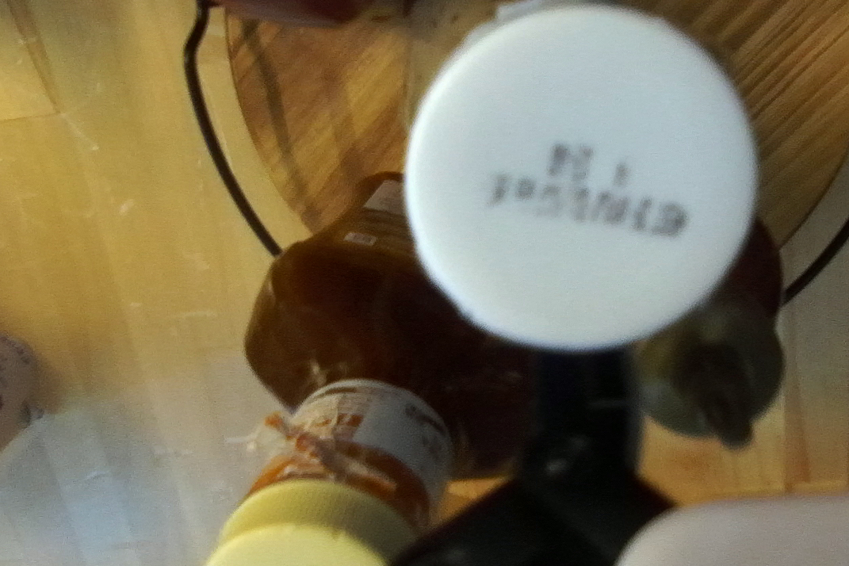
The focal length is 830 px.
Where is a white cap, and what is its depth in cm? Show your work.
Pixel: (583, 145)
Opposite edges: (406, 176), (756, 176)
Size in the image = 756 - 406 = 350 px
Real size ~ 3.9 cm
Distance = focal length * real size / size in the image = 830 * 3.9 / 350 = 9.2 cm
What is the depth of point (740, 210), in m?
0.093
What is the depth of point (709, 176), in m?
0.092
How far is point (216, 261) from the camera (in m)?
0.351
